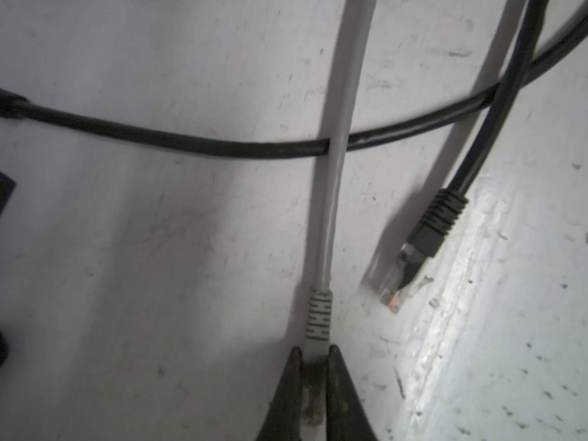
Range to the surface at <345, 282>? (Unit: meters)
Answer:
~0.096 m.
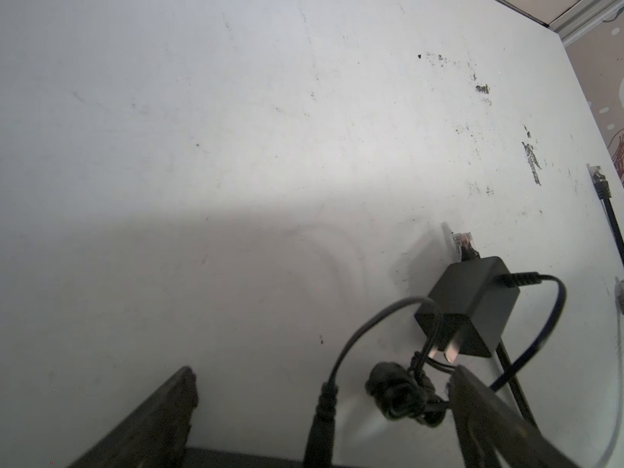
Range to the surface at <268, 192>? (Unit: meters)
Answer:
~0.131 m.
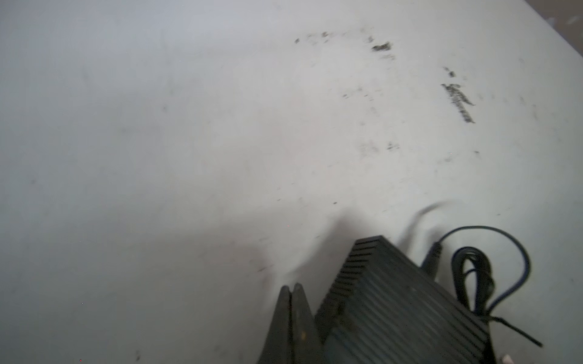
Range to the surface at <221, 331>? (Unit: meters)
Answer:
~0.091 m.
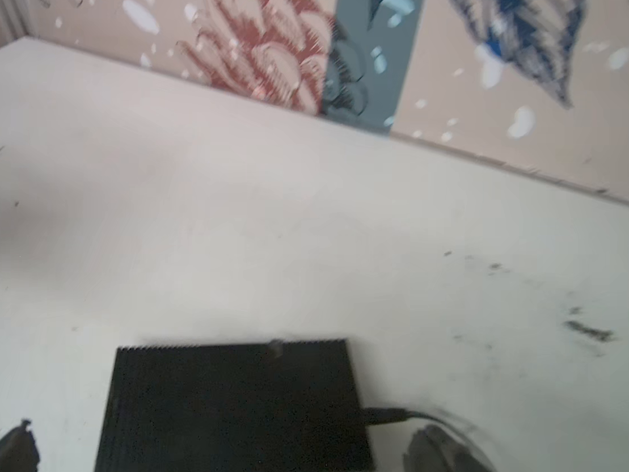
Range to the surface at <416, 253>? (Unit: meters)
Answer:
~0.328 m.
